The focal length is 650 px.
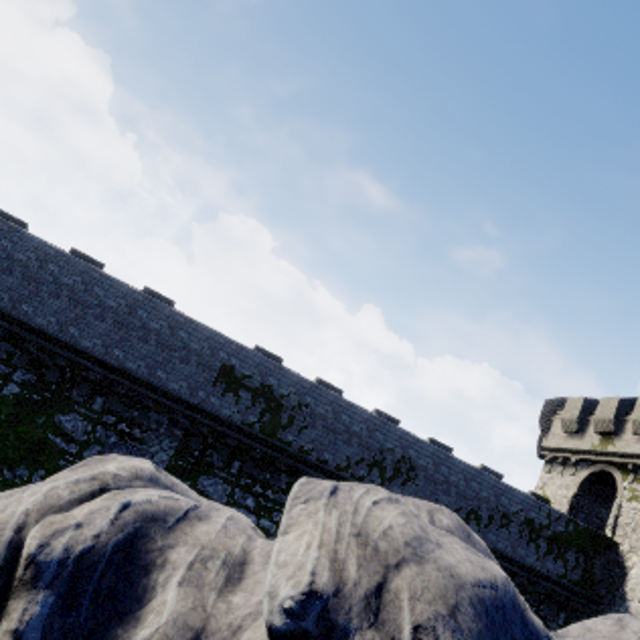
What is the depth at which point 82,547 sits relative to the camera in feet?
11.6

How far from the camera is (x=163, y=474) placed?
4.78 m

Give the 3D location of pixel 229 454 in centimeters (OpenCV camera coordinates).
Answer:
(-300, 471, 2295)

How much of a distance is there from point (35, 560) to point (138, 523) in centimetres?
59

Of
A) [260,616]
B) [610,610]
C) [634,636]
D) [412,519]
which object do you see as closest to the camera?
[412,519]

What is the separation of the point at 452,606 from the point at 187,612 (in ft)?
4.97

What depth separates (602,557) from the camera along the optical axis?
26239 mm

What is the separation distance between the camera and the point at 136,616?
11.4 ft

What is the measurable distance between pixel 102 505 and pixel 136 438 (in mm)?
19151

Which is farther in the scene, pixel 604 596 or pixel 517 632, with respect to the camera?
pixel 604 596

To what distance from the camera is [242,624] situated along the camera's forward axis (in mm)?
3544

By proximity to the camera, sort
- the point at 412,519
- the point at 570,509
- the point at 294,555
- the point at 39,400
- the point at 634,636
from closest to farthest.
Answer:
the point at 294,555 → the point at 412,519 → the point at 634,636 → the point at 39,400 → the point at 570,509

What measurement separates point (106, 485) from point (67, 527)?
59 centimetres

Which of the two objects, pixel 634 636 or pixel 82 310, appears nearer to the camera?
pixel 634 636

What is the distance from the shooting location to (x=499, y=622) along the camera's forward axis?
306 centimetres

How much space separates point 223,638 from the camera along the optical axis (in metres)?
3.47

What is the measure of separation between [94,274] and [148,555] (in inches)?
767

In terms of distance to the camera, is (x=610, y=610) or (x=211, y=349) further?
(x=610, y=610)

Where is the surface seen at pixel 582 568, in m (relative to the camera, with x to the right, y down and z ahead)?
(10.95, 10.34, 25.88)

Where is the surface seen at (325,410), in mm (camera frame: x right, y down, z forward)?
(296, 3308, 23625)

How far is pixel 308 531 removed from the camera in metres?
2.76

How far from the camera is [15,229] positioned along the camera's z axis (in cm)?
2151

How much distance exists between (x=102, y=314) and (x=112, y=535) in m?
19.2
